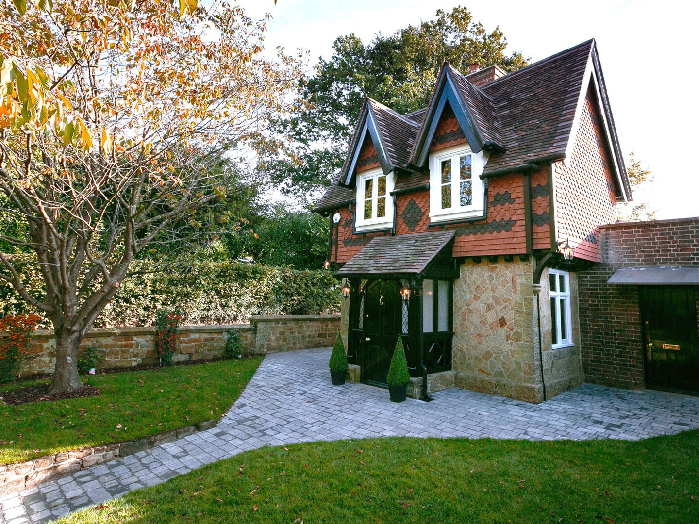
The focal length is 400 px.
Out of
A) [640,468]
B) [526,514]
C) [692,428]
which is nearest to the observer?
[526,514]

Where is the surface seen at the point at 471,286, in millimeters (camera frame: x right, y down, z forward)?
(3056, 599, 9713)

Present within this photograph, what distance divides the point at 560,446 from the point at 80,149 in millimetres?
9577

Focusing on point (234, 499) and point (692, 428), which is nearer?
point (234, 499)

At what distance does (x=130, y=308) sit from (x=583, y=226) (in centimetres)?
1240

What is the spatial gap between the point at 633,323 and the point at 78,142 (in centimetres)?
1252

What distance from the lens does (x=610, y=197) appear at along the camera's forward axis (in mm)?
12091

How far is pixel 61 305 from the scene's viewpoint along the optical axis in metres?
8.11

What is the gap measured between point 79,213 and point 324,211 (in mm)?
7267

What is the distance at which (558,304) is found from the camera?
32.2 ft

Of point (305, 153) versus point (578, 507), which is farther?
point (305, 153)

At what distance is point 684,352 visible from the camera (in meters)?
8.99

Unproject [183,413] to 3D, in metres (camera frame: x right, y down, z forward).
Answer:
(-2.90, 2.68, 7.14)

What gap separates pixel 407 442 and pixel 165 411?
4.31 meters

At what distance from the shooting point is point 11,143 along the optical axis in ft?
21.1

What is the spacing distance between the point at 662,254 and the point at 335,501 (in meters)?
9.71

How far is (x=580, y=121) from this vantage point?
33.8ft

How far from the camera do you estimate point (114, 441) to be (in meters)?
5.88

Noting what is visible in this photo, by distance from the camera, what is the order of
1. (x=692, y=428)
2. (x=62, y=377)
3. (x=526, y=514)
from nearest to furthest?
(x=526, y=514)
(x=692, y=428)
(x=62, y=377)

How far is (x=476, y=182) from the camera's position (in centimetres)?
958

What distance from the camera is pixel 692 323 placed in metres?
8.84

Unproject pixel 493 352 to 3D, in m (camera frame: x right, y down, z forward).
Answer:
(3.38, 2.13, 9.07)
